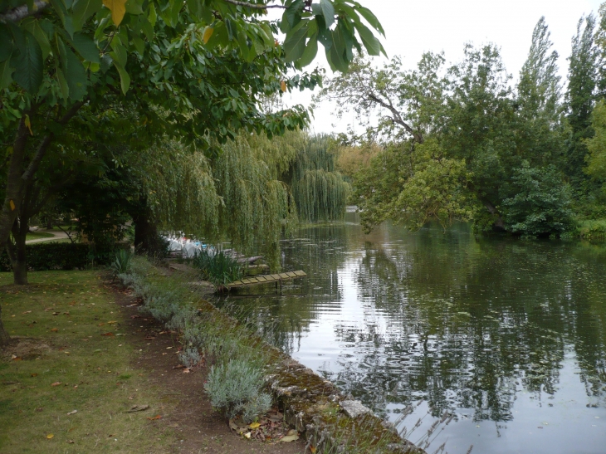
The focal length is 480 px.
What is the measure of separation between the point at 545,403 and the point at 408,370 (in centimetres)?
180

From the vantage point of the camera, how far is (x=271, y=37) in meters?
3.67

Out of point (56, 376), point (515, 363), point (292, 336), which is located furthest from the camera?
point (292, 336)

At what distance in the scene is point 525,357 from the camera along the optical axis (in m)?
7.32

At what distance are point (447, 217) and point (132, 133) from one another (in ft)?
48.6

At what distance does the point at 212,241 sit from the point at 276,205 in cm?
194

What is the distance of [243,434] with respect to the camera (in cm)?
358

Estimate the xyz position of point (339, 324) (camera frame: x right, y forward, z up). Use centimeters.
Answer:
(73, 964, -195)

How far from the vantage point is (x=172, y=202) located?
11703 millimetres

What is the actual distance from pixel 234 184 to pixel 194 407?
8516mm

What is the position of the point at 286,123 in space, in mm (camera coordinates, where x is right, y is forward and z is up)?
(-196, 5809, 1257)

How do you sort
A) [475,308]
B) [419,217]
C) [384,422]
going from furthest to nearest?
1. [419,217]
2. [475,308]
3. [384,422]

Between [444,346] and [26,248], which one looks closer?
[444,346]

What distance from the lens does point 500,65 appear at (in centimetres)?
2473

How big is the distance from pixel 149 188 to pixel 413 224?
1142 centimetres

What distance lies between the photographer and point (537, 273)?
48.7 feet

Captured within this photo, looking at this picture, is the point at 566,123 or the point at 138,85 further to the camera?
the point at 566,123

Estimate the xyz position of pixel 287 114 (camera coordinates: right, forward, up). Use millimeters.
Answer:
(-192, 5996, 1401)

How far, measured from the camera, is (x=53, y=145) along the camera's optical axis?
23.3 feet

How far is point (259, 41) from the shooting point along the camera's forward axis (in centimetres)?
363

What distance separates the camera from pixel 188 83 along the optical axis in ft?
16.6

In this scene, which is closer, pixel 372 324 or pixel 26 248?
pixel 372 324

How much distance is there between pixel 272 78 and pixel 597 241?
24.0m
